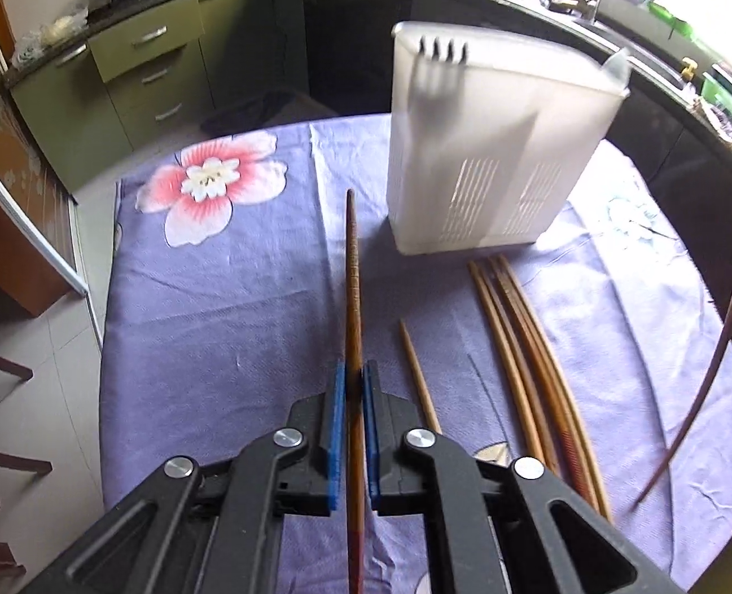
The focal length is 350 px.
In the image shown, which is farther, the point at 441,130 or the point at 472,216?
the point at 472,216

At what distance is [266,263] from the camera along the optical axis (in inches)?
10.16

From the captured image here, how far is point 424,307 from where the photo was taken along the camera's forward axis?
244mm

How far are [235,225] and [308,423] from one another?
0.232 m

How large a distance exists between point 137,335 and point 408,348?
20.1 cm

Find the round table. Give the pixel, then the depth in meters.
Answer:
(219, 312), 0.236 meters

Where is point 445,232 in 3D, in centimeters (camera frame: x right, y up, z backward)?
(5.7, 4.6, -24.2)

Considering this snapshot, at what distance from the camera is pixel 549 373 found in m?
0.218

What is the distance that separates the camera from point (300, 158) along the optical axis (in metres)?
0.322

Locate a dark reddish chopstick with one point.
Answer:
(353,277)

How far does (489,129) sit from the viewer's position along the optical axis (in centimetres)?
16.2

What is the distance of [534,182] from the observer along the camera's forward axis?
0.205m

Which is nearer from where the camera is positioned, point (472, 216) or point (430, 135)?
point (430, 135)

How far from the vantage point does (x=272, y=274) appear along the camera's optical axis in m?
0.253

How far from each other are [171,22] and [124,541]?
158.4cm

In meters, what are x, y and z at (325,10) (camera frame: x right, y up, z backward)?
(-0.142, 1.110, -1.002)

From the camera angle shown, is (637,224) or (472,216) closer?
(472,216)

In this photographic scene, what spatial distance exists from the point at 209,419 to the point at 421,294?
0.557ft

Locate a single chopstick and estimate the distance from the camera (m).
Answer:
[419, 379], 0.215 m

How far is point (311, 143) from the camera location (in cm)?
33.3

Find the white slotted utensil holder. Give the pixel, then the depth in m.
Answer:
(490, 154), 0.179 m
